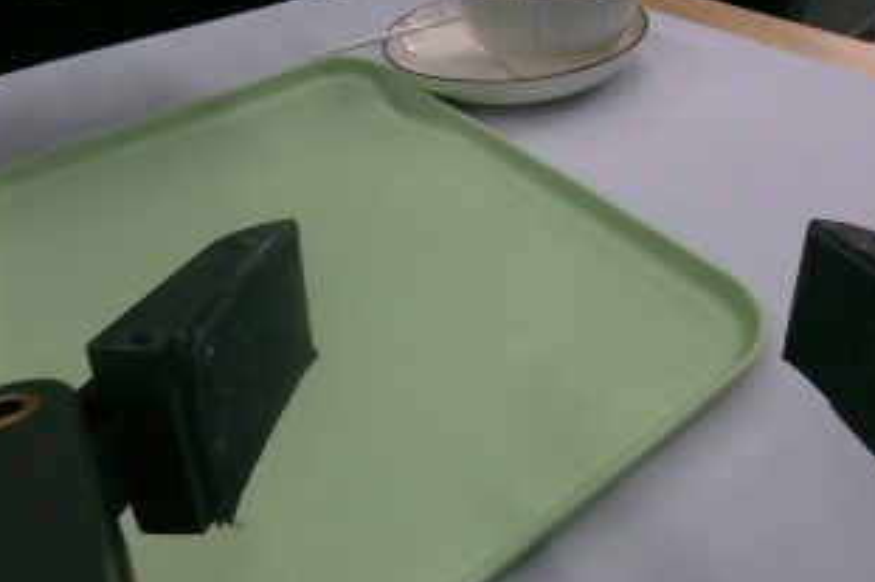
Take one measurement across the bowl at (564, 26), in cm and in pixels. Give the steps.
Real size ≈ 10.7 cm
Opposite edges: (462, 1), (637, 1)
Size in pixels = 637 - 462 = 175 px
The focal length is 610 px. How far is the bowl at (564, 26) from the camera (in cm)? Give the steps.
Distance from the camera = focal length * real size / size in pixels = 610 * 10.7 / 175 = 37.3 cm
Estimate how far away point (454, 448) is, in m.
0.21
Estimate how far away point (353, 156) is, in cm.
36.1
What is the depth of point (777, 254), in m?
0.27
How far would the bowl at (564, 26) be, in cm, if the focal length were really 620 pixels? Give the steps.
Distance from the camera = focal length * real size / size in pixels = 620 * 10.7 / 175 = 37.9 cm
